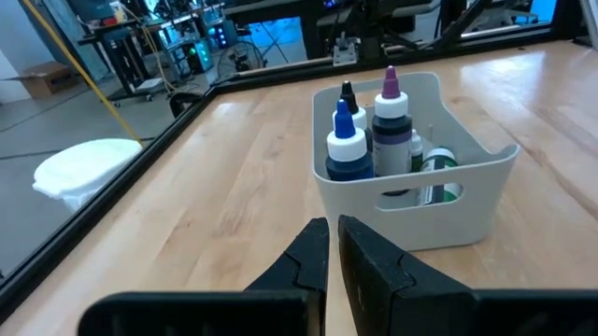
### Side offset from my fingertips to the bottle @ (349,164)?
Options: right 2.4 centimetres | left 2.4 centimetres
right 2.4 centimetres

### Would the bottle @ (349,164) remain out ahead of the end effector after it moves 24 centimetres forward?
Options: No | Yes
No

